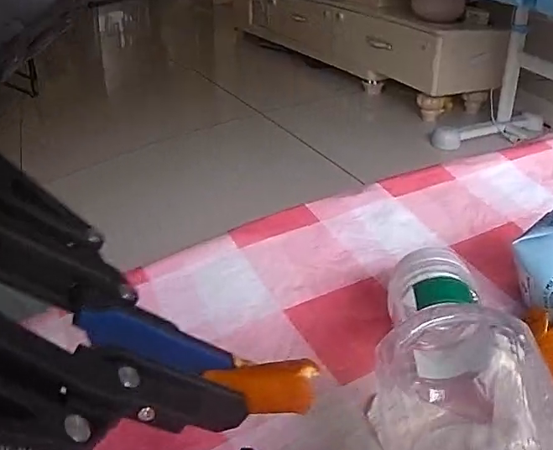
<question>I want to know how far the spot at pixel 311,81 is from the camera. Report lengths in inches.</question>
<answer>~74.7 inches.</answer>
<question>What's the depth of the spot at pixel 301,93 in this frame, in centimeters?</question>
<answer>~179.6 centimeters.</answer>
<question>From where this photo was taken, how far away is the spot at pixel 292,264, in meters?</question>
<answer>~0.266 meters.</answer>
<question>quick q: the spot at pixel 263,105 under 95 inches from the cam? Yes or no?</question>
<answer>Yes.</answer>
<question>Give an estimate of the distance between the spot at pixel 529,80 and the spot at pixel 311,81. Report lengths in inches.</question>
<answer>~30.8 inches.</answer>
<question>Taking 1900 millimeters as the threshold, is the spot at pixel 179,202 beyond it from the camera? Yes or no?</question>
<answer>No.</answer>
